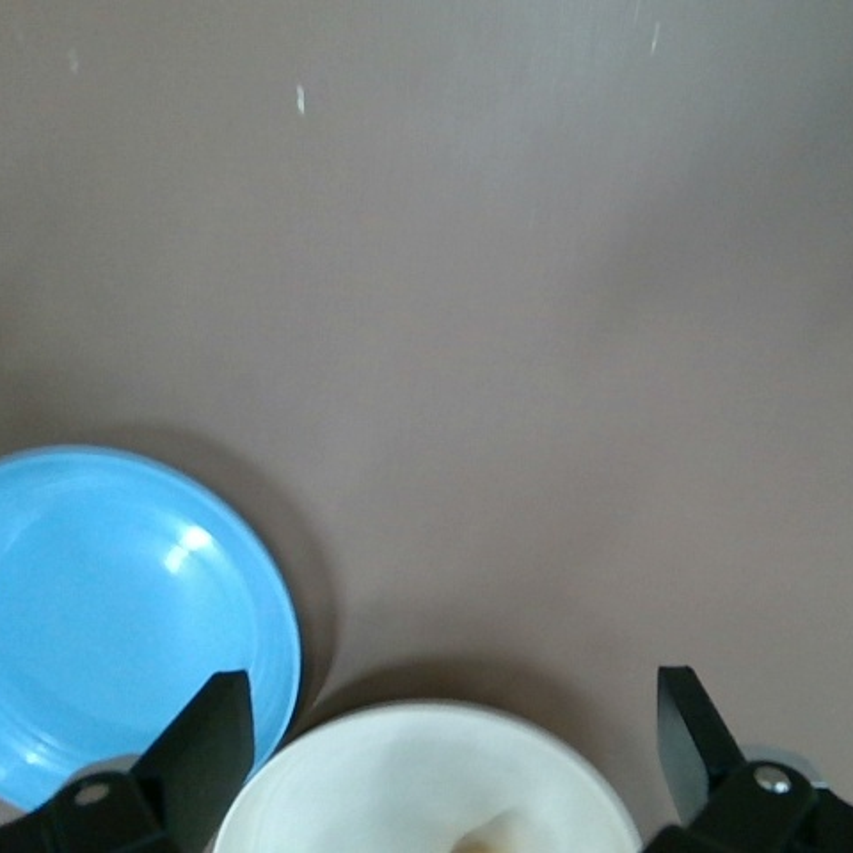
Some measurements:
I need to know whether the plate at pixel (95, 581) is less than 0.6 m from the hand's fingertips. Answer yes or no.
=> Yes
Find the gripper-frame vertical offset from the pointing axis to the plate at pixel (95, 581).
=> Down by 0.035 m
